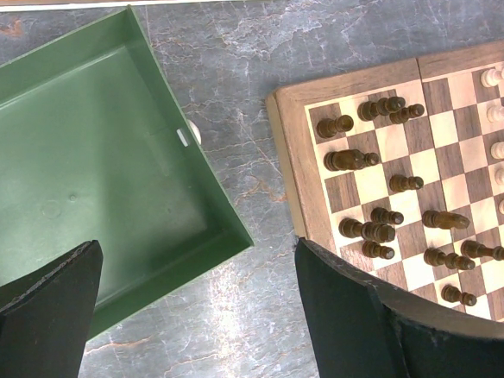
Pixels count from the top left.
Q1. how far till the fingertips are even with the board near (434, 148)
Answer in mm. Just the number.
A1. 176

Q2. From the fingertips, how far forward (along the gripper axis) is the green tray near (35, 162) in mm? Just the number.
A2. 127

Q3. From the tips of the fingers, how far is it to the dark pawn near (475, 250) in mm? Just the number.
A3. 322

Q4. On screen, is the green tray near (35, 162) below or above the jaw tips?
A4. above

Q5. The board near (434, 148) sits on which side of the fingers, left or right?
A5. right

